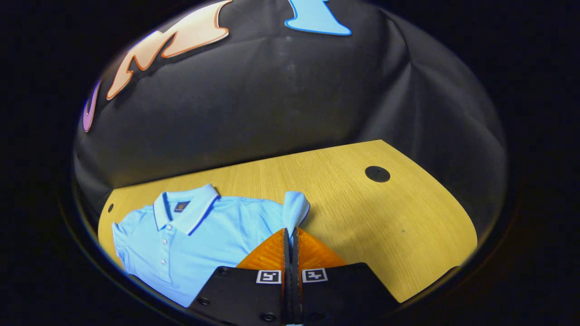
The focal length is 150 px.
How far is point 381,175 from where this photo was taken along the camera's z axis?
0.805ft

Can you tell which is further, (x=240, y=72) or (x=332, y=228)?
(x=240, y=72)

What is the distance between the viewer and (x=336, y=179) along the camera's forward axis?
0.837 ft

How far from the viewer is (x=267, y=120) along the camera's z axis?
0.929 ft

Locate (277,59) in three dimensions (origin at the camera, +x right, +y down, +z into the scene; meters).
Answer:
(-0.026, -0.232, 0.203)

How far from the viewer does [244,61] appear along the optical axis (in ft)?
0.623

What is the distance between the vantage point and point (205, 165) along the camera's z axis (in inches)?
12.11

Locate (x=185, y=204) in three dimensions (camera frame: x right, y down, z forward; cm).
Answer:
(-20.6, 8.4, 21.9)

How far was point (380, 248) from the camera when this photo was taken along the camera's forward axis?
13.1cm

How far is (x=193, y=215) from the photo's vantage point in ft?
0.634

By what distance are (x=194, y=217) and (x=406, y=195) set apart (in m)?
0.371

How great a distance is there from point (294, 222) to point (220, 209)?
0.455 ft

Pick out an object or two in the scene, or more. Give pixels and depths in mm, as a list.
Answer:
- bare wooden table (363,213): 185 mm

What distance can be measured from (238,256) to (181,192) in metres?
0.212

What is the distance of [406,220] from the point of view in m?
0.152

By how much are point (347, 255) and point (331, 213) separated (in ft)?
0.247

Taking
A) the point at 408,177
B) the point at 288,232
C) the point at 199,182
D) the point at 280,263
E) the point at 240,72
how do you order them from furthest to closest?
1. the point at 199,182
2. the point at 408,177
3. the point at 240,72
4. the point at 288,232
5. the point at 280,263

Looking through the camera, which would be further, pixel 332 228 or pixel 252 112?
pixel 252 112
